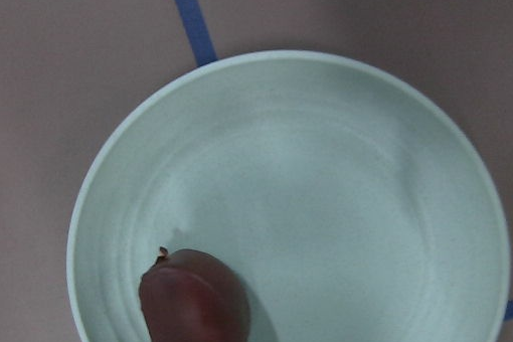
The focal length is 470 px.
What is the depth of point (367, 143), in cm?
21.8
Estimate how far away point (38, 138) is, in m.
0.22
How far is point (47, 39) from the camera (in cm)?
21.6
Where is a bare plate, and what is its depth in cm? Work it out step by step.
Position in the image: (300, 166)
Edge pixels: (67, 260), (508, 260)
Size in the image = 508 - 67 = 441 px
Real size ≈ 19.6 cm
Distance from the camera = focal length * real size / size in the image = 470 * 19.6 / 441 = 20.9 cm
